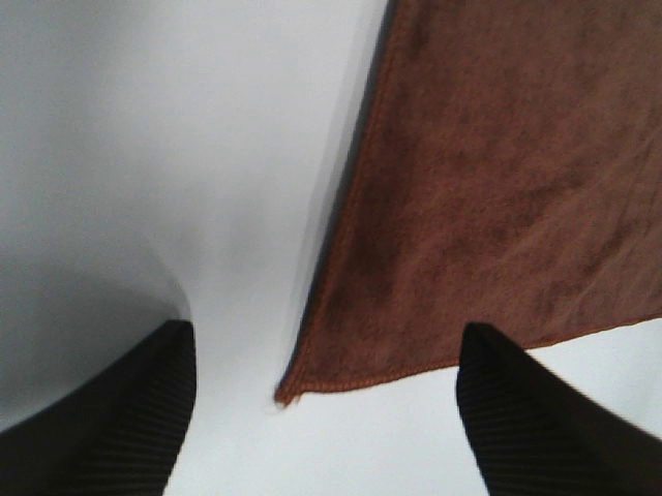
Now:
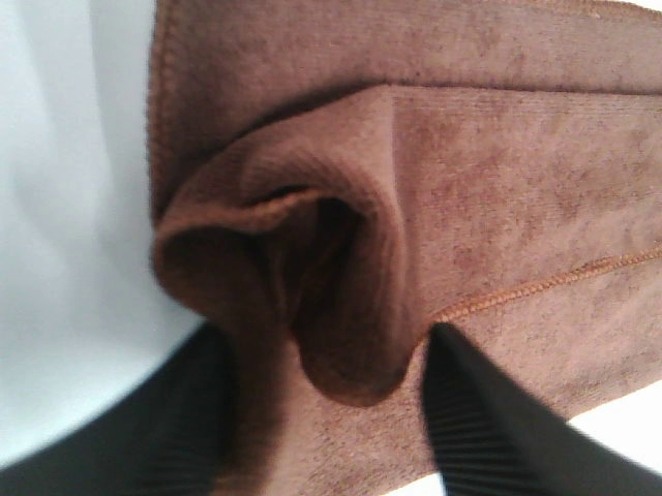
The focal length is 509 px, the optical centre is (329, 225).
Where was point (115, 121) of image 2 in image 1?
out of view
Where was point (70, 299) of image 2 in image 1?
out of view
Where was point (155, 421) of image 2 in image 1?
on the gripper
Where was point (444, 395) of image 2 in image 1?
on the gripper
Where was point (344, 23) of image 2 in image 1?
out of view
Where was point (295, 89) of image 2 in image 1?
out of view
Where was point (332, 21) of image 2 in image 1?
out of view
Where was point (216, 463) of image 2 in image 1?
on the gripper
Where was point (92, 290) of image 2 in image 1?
out of view
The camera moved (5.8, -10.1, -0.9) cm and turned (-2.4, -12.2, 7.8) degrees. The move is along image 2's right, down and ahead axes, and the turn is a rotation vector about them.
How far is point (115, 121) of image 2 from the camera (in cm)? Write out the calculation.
Same point in image 1: out of view, so can't triangulate
Estimated depth ~ 10.5 cm
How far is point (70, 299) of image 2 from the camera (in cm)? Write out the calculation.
Same point in image 1: out of view, so can't triangulate
Estimated depth ~ 10.9 cm
